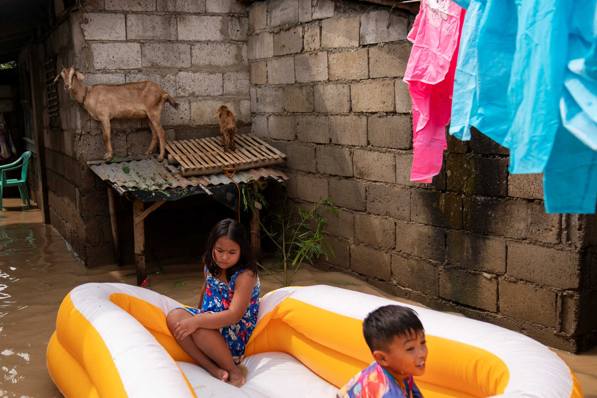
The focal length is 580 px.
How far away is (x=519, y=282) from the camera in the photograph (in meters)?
4.05

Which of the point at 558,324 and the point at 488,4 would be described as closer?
the point at 488,4

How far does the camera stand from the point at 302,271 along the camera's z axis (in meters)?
5.98

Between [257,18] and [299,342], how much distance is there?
426 cm

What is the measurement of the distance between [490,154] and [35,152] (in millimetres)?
9403

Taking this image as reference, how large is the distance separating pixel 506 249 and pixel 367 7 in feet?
7.88

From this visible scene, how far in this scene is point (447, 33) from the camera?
3351 millimetres

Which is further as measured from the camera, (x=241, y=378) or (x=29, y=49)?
(x=29, y=49)

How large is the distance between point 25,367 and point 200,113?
3.56 m

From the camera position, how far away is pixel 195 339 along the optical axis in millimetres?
3421

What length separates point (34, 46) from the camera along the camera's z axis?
8.78 m

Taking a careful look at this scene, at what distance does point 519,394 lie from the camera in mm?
2141

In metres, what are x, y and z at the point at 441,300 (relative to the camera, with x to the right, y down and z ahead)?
(1.15, 0.82, 4.65)

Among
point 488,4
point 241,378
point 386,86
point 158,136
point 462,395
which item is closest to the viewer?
point 488,4

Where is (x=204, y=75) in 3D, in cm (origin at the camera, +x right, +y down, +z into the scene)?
(-108, -141, 667)

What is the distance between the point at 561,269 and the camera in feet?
12.4

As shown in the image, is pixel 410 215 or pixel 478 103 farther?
pixel 410 215

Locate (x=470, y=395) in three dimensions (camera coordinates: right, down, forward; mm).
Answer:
(806, 921, 2706)

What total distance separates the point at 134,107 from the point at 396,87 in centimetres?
287

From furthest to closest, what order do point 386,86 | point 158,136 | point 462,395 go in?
point 158,136, point 386,86, point 462,395

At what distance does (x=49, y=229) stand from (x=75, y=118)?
3298 millimetres

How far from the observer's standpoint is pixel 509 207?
4.04 metres

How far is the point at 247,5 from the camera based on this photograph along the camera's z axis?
22.2ft
